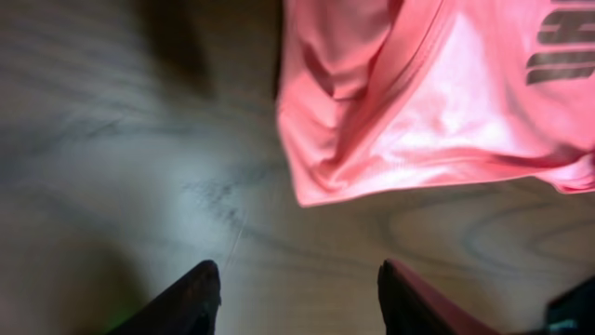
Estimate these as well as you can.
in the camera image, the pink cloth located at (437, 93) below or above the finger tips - Above
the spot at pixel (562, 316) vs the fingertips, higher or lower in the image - Lower
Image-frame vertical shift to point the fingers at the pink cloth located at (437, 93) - Up
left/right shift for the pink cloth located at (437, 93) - 76 mm to the right
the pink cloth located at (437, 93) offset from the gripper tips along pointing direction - 96 mm
